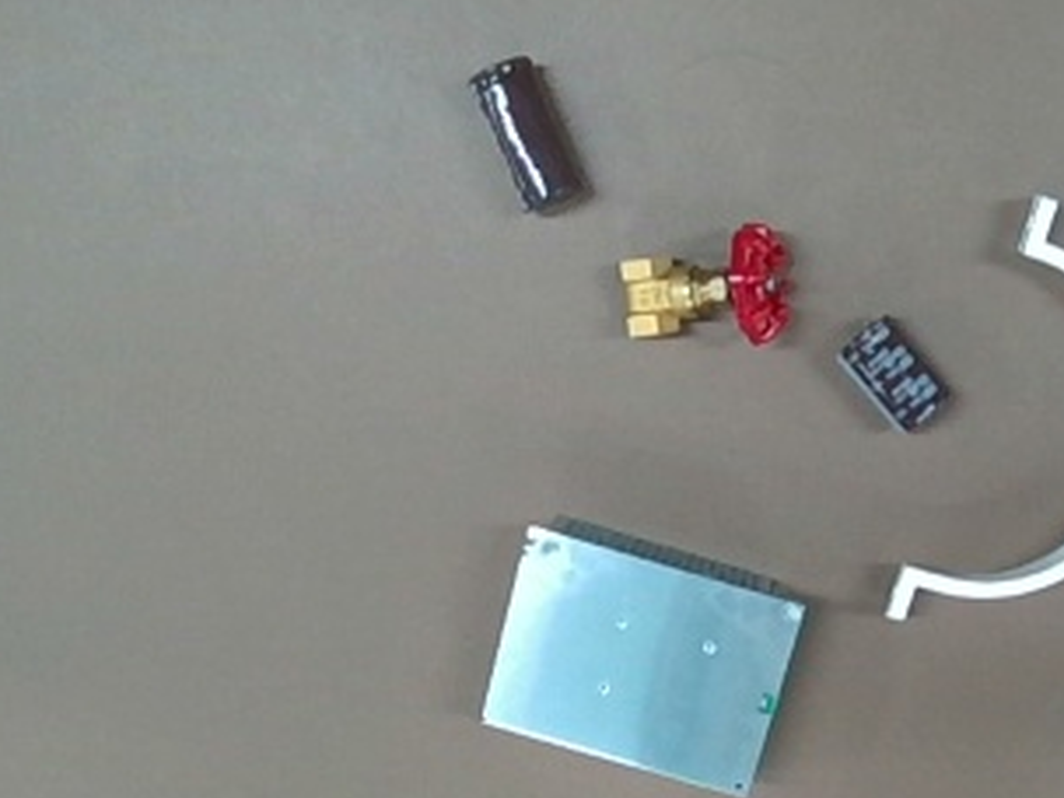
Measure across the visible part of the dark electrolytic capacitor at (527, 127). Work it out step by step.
Real size ≈ 6.4 cm
Opposite edges: (500, 65), (562, 206)
Apparent size = √((562 - 500)² + (206 - 65)²) = 154 px
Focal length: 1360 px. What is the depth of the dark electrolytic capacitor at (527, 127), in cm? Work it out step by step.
Distance = focal length × real size / apparent size = 1360 × 6.4 / 154 = 56.5 cm
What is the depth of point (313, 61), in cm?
61.1
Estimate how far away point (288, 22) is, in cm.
60.8
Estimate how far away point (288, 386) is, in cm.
64.6
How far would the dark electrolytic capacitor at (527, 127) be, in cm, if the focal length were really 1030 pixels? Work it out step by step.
Distance = focal length × real size / apparent size = 1030 × 6.4 / 154 = 42.8 cm
